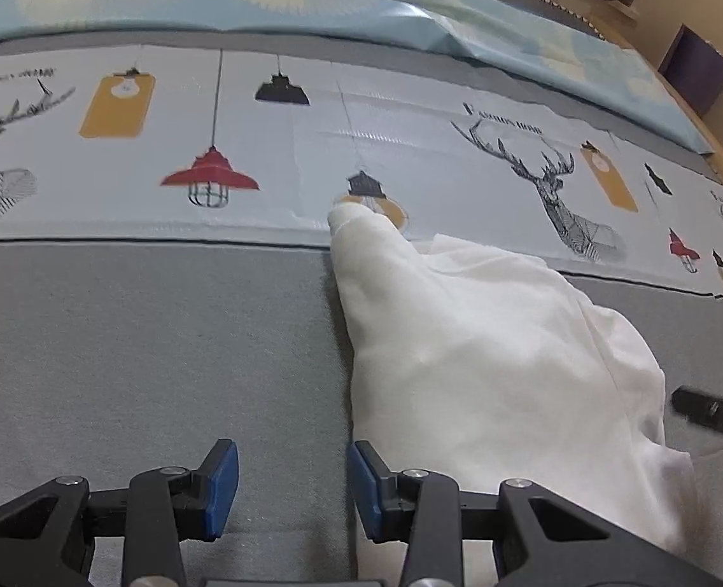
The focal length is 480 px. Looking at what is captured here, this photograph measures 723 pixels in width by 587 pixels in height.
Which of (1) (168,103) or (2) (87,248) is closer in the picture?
(2) (87,248)

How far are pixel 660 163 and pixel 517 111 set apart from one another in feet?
1.140

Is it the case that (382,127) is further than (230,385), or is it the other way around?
(382,127)

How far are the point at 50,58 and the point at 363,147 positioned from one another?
1.282 feet

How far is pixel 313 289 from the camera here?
1.094 ft

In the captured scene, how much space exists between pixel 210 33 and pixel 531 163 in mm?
432

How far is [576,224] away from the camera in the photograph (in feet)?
1.623

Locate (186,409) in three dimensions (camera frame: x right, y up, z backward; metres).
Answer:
(-0.101, -0.067, -0.257)

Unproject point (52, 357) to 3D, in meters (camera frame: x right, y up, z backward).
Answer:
(-0.190, -0.036, -0.247)

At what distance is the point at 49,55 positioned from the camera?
42.8cm

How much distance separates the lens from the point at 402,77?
0.573m

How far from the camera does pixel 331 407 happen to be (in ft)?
0.935

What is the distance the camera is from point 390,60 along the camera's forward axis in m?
0.594

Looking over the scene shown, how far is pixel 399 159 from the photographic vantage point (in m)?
0.458

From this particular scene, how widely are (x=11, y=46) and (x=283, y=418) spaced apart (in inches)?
23.26

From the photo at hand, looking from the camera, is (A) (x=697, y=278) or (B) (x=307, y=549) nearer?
(B) (x=307, y=549)

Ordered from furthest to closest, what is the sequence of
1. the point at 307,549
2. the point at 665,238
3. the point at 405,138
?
1. the point at 665,238
2. the point at 405,138
3. the point at 307,549

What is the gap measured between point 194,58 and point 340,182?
0.258 m

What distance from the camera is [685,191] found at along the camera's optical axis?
2.303 feet

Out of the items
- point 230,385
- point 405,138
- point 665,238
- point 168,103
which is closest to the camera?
point 230,385

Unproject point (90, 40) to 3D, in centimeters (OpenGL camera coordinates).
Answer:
(-32.4, 33.1, -46.3)

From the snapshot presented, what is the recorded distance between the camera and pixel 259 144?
1.357 ft

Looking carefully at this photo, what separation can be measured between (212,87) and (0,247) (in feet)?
0.909
